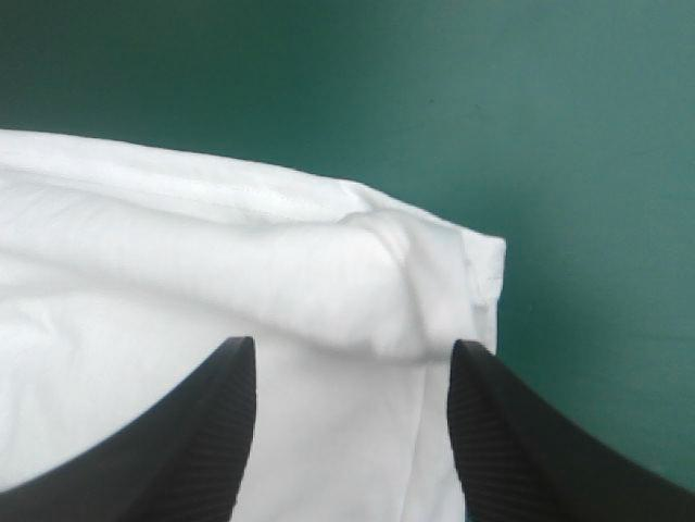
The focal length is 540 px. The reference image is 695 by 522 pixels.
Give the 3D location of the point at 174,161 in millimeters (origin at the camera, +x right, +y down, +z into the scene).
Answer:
(-70, -30, 220)

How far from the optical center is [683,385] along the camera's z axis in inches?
6.94

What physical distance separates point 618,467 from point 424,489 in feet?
0.44

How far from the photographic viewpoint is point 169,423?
0.08 metres

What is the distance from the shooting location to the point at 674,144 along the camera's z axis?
0.571 feet

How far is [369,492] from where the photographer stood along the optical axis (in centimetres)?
19.7

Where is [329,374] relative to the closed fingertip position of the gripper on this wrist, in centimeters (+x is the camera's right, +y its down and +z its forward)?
(-0.8, 2.0, 7.9)

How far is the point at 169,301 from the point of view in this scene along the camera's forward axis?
22.0cm

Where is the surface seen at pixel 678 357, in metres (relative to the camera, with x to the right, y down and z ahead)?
(0.108, 0.039, 0.176)

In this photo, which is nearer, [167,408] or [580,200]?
[167,408]

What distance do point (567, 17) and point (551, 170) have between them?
0.166 ft

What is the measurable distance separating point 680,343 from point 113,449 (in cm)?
17.3

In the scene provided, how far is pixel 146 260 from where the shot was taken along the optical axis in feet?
0.72

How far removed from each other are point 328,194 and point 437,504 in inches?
4.63

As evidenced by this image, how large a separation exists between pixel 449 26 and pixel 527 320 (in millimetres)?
107

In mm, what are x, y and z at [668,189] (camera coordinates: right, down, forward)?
(104, -15, 175)

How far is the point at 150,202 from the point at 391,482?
14.5 cm

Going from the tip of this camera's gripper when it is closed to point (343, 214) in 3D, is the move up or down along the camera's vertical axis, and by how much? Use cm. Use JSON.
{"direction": "up", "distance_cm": 4.0}

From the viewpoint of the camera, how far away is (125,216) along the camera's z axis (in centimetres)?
22.4

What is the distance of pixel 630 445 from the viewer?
0.594ft

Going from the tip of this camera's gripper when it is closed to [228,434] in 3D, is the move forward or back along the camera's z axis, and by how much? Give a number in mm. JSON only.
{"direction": "back", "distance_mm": 23}

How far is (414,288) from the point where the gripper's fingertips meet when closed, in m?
0.07

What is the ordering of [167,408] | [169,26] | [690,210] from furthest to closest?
[169,26] → [690,210] → [167,408]

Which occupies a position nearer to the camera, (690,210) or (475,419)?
(475,419)

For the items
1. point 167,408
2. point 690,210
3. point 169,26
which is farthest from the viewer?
point 169,26

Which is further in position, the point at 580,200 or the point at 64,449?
the point at 64,449

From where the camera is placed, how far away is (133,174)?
0.23m
